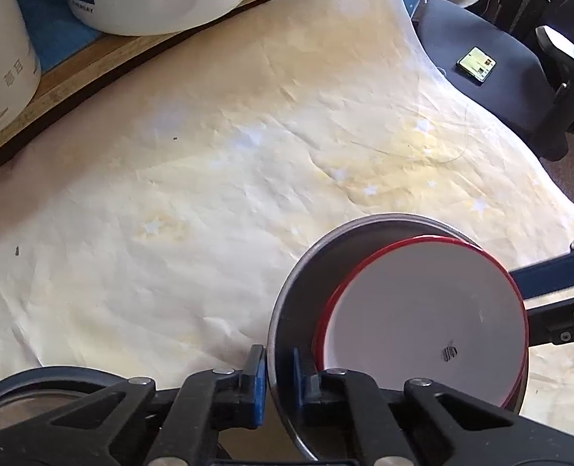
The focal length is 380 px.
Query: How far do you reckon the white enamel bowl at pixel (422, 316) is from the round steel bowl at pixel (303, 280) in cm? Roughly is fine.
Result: Approximately 5 cm
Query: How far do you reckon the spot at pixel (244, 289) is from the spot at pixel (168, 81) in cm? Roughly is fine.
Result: Approximately 14 cm
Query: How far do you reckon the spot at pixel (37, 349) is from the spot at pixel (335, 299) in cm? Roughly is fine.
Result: Approximately 15 cm
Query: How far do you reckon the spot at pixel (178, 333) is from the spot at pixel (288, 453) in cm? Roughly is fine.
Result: Approximately 8 cm
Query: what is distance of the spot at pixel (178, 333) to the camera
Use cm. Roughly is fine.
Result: Approximately 18 cm
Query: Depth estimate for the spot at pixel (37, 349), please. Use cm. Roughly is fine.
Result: Approximately 16 cm
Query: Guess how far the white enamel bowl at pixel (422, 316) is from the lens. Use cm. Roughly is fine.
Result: Approximately 14 cm
